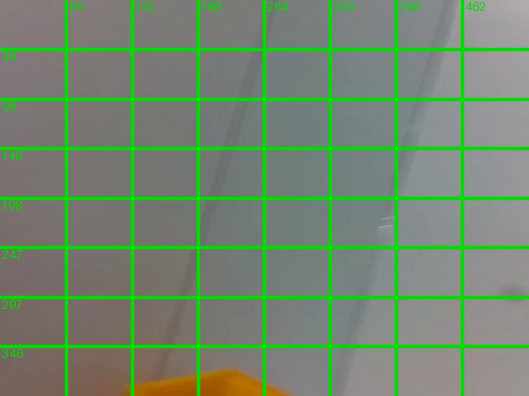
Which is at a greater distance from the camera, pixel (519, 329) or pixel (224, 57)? Pixel (519, 329).
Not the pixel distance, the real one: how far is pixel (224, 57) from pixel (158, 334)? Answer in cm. ~28.1 cm.
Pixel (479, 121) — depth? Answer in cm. ~73.6 cm.
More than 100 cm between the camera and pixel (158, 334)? Nope.
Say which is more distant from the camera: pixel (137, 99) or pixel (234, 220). Pixel (234, 220).
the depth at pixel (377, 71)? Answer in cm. ~66.7 cm.
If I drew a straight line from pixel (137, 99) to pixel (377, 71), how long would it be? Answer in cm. ~36.6 cm.
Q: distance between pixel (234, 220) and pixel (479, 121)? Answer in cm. ~41.4 cm.
